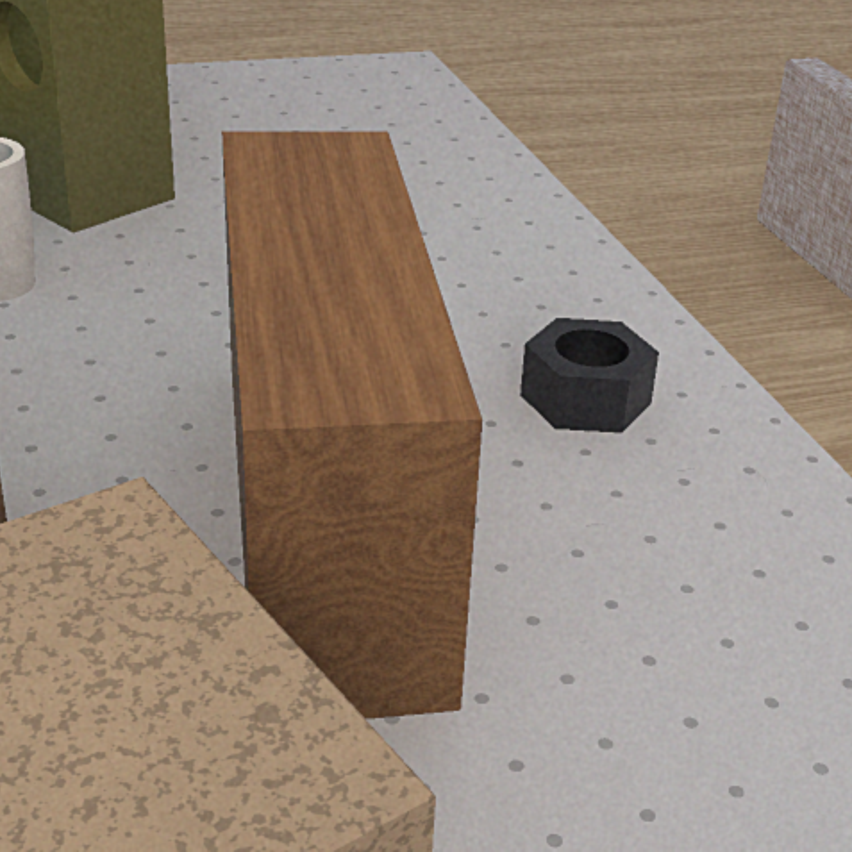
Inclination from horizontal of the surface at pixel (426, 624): 90°
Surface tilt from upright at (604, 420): 0°
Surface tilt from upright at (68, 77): 0°
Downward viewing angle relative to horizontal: 33°
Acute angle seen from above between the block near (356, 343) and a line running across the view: 82°
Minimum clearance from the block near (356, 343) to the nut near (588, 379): 4.4 cm
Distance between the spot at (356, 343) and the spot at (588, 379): 13.7 cm
